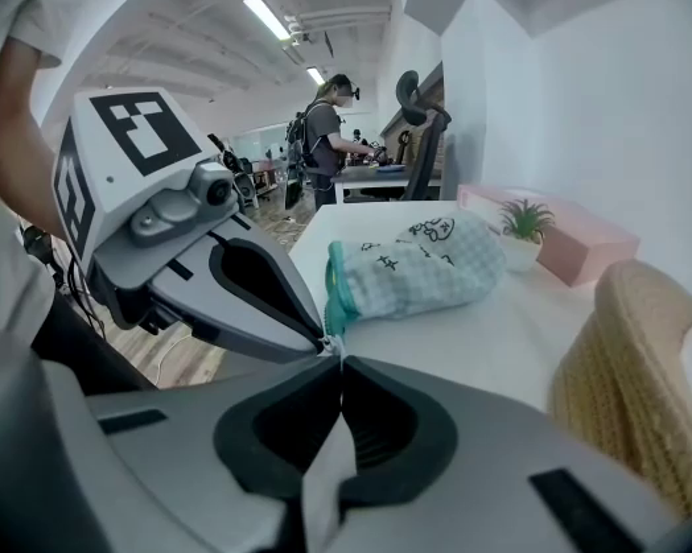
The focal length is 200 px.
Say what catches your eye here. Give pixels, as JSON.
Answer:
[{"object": "person", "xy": [329, 131]}]

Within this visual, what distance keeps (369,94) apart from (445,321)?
17.379 feet

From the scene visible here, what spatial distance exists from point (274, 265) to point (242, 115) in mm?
6056

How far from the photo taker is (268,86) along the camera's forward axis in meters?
3.356

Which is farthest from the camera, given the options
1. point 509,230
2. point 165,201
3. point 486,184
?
point 486,184

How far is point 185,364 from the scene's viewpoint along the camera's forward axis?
90.4 cm

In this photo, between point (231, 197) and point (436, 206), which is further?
point (436, 206)

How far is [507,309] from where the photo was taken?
0.167 meters

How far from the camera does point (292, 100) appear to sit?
3645mm

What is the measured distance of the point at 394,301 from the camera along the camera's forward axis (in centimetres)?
16.1

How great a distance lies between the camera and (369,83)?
3.287m

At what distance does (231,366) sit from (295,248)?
0.209 metres

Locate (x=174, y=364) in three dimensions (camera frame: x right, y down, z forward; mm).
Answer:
(-980, 529, 899)

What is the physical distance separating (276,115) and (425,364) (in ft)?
18.943

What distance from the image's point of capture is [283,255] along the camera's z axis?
0.144 m

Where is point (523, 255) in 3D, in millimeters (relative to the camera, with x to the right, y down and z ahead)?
(215, -22, 192)

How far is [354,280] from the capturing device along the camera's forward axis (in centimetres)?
16.1

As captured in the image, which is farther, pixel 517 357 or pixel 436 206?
pixel 436 206
